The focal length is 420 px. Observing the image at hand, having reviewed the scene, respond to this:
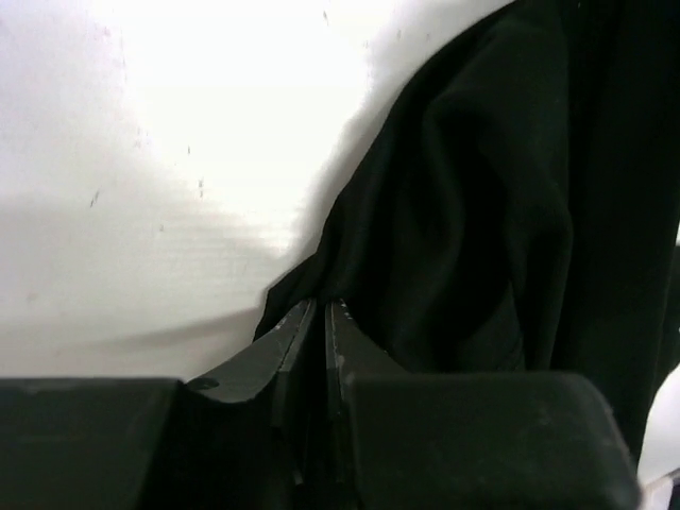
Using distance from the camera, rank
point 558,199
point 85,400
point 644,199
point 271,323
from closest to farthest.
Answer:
point 85,400
point 271,323
point 558,199
point 644,199

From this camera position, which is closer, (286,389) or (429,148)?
(286,389)

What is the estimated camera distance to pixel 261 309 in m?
0.15

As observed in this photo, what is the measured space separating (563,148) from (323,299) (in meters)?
0.13

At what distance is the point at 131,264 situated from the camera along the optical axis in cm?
12.3

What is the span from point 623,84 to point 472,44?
0.08 metres

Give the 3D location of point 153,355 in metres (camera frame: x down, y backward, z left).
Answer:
(0.030, -0.131, 0.057)

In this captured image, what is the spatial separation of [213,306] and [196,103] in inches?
2.50

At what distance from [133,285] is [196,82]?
0.208ft

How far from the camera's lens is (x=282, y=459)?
0.07m

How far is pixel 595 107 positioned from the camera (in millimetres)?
189

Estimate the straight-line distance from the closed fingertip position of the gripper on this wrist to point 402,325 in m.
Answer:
0.03

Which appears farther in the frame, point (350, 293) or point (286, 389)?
point (350, 293)

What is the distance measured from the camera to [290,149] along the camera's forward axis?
13.9 centimetres

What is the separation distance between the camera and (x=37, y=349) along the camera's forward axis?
11.6 centimetres

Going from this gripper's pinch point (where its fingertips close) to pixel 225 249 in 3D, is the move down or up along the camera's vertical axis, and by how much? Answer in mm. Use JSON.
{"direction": "up", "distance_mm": 20}

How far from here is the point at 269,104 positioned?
0.13m

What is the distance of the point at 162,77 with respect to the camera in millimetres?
117

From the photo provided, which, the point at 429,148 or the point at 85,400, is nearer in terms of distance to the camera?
the point at 85,400

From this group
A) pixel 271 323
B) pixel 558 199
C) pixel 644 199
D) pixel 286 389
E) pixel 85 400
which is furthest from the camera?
pixel 644 199

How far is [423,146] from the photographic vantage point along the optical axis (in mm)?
154

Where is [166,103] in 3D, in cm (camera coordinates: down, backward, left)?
(-4.5, -11.9, 4.8)

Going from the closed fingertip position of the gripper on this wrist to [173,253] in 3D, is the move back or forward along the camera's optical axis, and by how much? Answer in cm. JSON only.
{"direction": "back", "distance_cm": 2.1}

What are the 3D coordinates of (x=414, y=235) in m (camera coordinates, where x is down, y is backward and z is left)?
(-0.010, -0.154, -0.031)

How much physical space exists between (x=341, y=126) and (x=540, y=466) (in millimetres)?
133

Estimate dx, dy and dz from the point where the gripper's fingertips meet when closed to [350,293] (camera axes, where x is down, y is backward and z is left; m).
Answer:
(-0.005, 0.002, -0.011)

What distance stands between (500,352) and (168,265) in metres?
0.14
